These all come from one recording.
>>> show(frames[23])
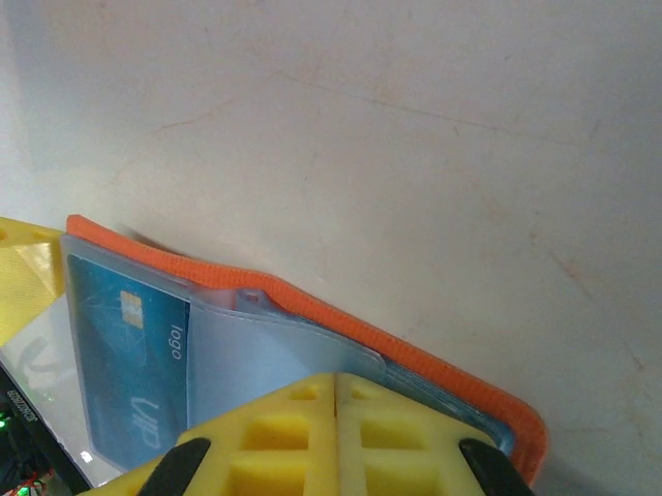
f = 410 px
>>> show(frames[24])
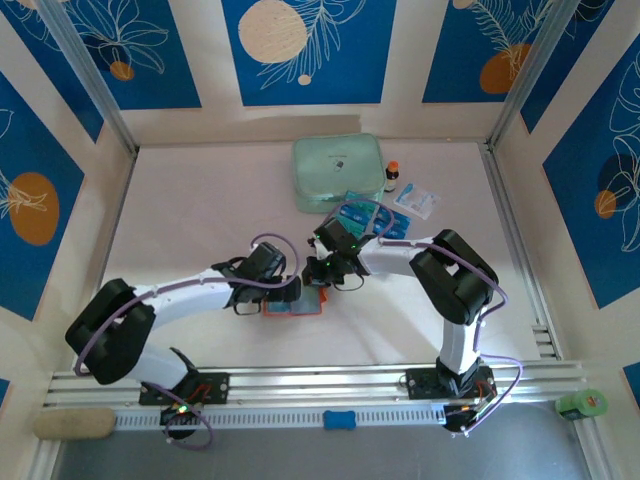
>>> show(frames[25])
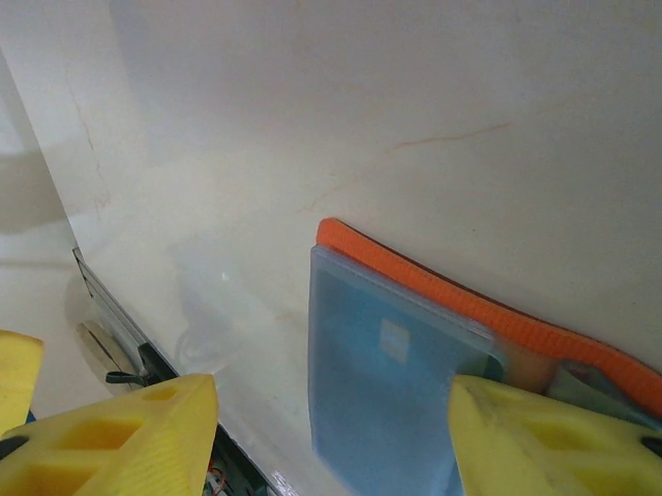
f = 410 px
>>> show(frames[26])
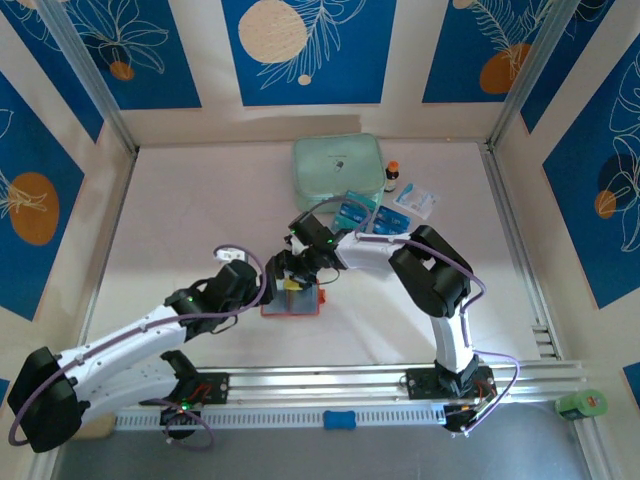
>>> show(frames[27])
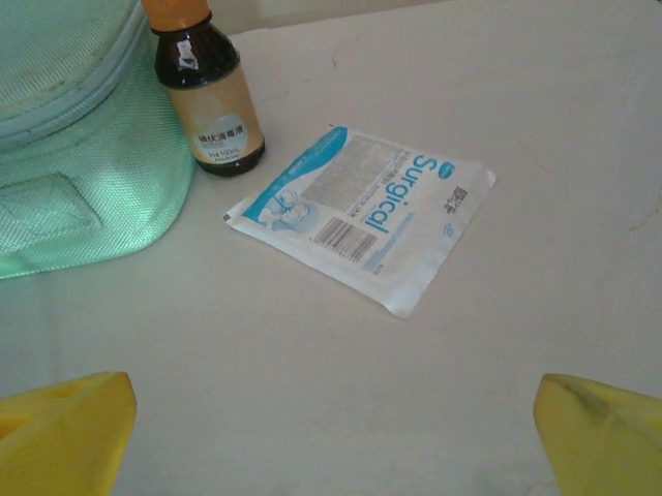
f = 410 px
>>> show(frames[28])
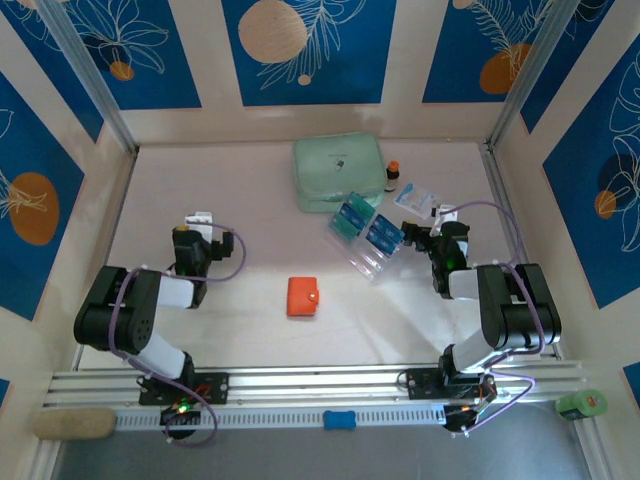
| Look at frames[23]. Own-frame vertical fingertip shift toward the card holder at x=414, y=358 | Up. |
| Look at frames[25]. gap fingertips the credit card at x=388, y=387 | 28 mm. |
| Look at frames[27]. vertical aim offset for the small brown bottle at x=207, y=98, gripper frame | Up 48 mm. |
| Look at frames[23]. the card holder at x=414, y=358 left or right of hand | Right. |
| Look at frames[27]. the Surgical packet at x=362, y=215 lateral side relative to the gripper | Right. |
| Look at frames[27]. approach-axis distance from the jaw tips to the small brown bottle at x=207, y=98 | 147 mm. |
